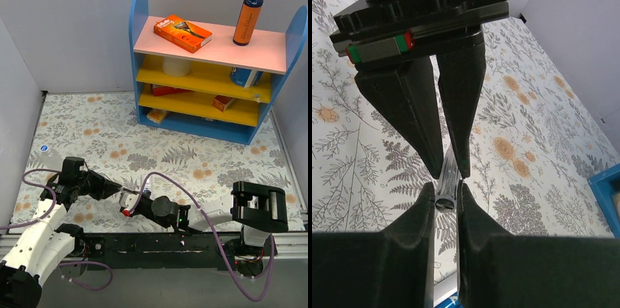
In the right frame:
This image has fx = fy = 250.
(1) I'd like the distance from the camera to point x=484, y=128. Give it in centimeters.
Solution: 39.6 centimeters
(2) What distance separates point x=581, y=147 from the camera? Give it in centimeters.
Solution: 53.3 centimeters
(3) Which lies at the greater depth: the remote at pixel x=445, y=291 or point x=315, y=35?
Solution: point x=315, y=35
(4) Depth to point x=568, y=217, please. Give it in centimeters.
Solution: 39.6 centimeters
